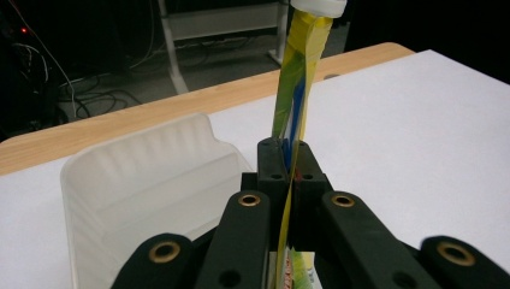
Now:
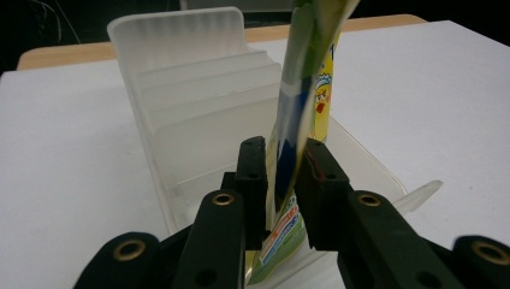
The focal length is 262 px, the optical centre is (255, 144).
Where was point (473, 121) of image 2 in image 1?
[462, 184]
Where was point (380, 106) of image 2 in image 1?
[366, 177]
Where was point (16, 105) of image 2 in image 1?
out of view
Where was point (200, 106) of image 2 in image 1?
hidden
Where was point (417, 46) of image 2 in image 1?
[401, 88]
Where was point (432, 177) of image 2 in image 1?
hidden
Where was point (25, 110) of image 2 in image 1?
out of view
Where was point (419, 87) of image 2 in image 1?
[405, 144]
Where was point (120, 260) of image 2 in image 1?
on the gripper
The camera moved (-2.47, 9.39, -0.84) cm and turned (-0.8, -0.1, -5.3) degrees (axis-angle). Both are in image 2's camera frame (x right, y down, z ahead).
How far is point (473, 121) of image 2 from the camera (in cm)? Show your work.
In image 1: (462, 184)
Lens distortion: small
Corrected for the turn = (462, 184) rotated by (0.8, 0.1, 5.3) degrees = (458, 199)
Parallax in y = 199 - 121 = 78 px
Pixels from centre = 199 - 144 = 55 px
Depth = (focal length × move down - pixels from centre × move ahead) / parallax = (262 × 9.39 - 55 × (-0.84)) / 78 = (2460.18 - (-46.2)) / 78 = 2506.38 / 78 = 32.1 cm
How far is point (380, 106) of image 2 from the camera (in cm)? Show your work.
In image 1: (366, 177)
Lens distortion: small
Corrected for the turn = (366, 177) rotated by (0.8, 0.1, 5.3) degrees = (363, 183)
Parallax in y = 183 - 106 = 77 px
Pixels from centre = 183 - 144 = 39 px
Depth = (focal length × move down - pixels from centre × move ahead) / parallax = (262 × 9.39 - 39 × (-0.84)) / 77 = (2460.18 - (-32.76)) / 77 = 2492.94 / 77 = 32.4 cm
